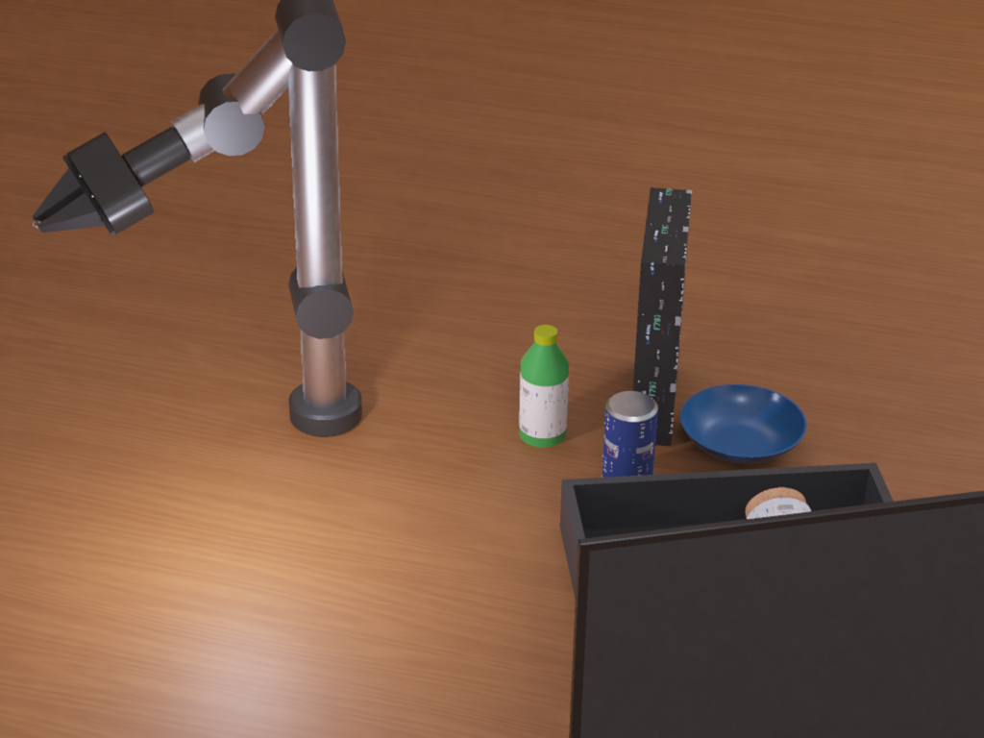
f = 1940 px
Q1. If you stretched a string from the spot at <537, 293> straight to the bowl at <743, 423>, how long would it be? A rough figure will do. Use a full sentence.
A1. Measured in 3D, the distance from the spot at <537, 293> to the bowl at <743, 423> is 0.4 m.

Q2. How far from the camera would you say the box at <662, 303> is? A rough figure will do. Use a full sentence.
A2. Measured from the camera, the box at <662, 303> is 2.5 m away.

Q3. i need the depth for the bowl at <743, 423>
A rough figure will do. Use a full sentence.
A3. From where the picture was taken, the bowl at <743, 423> is about 2.6 m away.

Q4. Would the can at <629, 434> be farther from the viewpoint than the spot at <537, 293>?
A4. no

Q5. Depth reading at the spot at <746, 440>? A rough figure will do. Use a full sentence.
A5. The spot at <746, 440> is at a depth of 2.6 m.

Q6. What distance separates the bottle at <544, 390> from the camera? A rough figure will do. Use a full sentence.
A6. Measured from the camera, the bottle at <544, 390> is 2.5 m away.

